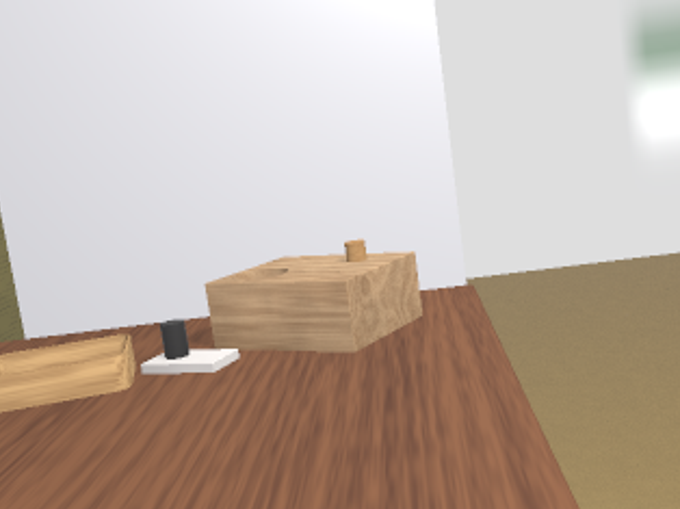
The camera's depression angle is 8 deg.
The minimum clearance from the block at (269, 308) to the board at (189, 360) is 25 millimetres.
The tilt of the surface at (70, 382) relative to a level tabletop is 90 deg.
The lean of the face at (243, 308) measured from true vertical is 0 deg.
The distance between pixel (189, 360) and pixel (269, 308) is 83 millimetres.
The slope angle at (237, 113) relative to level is 90 deg.
